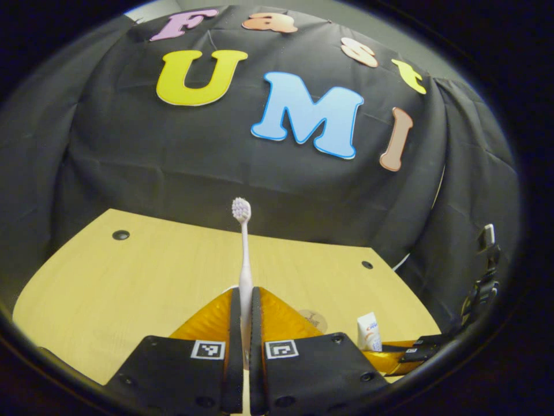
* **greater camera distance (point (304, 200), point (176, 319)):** point (304, 200)
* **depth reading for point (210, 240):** 0.587 meters
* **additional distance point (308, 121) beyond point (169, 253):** 0.106 meters
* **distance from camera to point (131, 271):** 0.326 meters
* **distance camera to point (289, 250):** 0.655 meters
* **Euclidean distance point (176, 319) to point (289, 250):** 0.467 meters
